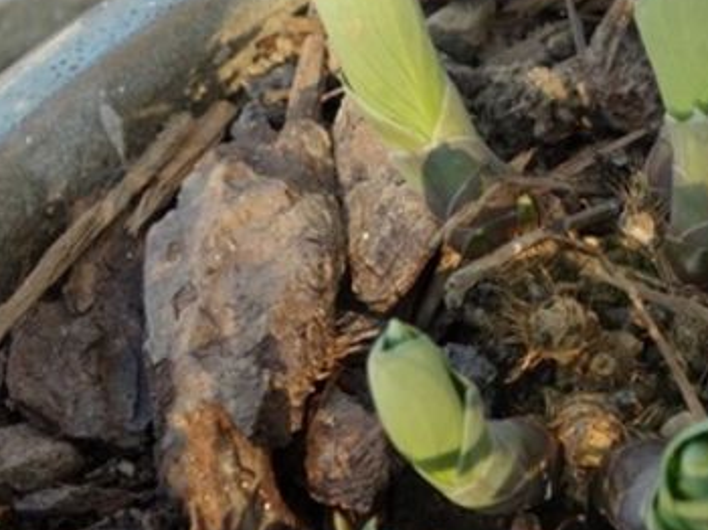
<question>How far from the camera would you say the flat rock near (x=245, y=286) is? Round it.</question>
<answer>Roughly 30 cm.</answer>
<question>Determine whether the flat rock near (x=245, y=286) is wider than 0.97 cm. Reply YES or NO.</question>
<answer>YES.</answer>
